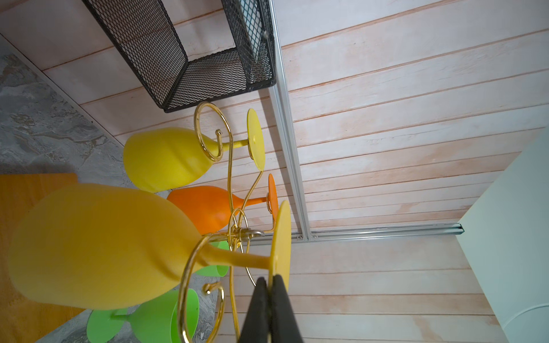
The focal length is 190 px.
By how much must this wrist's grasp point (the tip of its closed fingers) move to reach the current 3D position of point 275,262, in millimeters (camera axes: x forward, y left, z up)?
(-7, -2, 13)

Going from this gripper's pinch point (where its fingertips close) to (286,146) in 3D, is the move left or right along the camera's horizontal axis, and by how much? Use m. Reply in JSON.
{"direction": "right", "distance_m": 0.037}

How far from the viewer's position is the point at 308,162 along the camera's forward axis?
51.4 centimetres

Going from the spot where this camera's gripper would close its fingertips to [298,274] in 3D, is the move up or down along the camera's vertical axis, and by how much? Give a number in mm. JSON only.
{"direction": "down", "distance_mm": 321}

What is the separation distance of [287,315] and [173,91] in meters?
0.25

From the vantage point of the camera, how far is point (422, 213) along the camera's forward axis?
0.69 meters

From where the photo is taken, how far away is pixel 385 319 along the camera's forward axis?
2.123 feet

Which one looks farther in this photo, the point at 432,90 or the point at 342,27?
the point at 432,90

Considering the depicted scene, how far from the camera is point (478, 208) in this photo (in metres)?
0.69

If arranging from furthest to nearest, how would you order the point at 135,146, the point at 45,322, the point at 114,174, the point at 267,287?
1. the point at 114,174
2. the point at 45,322
3. the point at 135,146
4. the point at 267,287

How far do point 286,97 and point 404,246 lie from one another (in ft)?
2.47

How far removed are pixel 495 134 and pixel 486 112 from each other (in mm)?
84

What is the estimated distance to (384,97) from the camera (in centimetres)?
37.5

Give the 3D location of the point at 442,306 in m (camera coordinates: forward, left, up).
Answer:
(0.638, -0.576, -0.407)

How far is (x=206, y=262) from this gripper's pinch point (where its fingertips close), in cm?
3.3

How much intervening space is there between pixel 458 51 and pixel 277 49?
0.984 feet

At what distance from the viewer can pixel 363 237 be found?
77.0cm

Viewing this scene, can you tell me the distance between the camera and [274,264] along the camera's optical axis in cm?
8.8

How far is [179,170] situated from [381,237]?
2.627ft

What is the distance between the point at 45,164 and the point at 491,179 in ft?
3.33

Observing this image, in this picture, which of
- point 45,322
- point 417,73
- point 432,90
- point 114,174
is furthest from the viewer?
point 114,174

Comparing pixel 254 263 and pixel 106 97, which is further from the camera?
pixel 106 97

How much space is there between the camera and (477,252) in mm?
673

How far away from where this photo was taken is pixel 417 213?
0.69 meters

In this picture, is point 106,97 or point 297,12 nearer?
point 297,12

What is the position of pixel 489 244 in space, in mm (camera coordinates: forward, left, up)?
(644, -739, -215)

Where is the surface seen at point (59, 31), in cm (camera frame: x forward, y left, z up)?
(28.2, 30.9, 19.9)
